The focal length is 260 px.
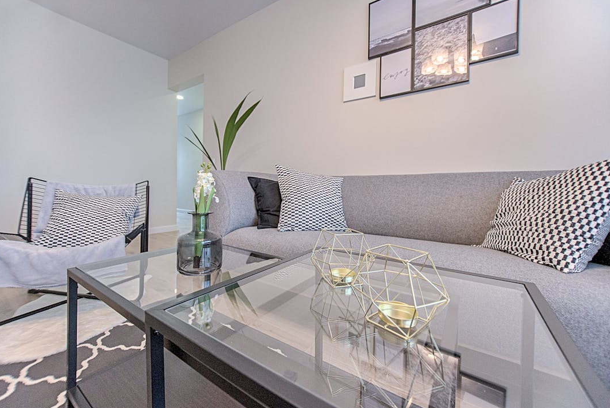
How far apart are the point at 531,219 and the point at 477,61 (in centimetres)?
108

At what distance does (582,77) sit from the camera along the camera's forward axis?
4.34ft

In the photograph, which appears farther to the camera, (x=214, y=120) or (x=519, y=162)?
(x=214, y=120)

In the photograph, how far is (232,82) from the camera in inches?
113

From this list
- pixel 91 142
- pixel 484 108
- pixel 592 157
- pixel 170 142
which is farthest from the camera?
pixel 170 142

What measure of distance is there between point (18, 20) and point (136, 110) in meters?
1.22

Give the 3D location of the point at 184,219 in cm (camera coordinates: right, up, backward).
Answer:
(-238, -30, -512)

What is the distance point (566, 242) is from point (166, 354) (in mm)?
1331

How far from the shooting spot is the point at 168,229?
3786mm

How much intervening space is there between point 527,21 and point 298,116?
5.16 feet

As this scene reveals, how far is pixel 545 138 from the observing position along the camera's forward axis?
1.41 metres

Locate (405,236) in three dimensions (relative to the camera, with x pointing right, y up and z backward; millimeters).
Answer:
(569, -187, -1507)

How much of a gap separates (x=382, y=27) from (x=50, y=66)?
340cm

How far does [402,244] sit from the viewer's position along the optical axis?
3.97 feet

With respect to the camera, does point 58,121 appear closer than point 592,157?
No

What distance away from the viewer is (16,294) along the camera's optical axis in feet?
4.88

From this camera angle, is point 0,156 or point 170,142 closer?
point 0,156

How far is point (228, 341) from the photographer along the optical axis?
408mm

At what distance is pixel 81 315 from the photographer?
126 cm

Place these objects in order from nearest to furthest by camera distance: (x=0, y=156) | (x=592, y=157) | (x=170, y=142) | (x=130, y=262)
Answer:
(x=130, y=262)
(x=592, y=157)
(x=0, y=156)
(x=170, y=142)

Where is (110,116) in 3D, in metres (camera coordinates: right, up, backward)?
(-2.42, 1.09, -3.18)

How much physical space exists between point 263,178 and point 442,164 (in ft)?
3.88

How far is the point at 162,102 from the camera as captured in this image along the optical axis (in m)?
3.67
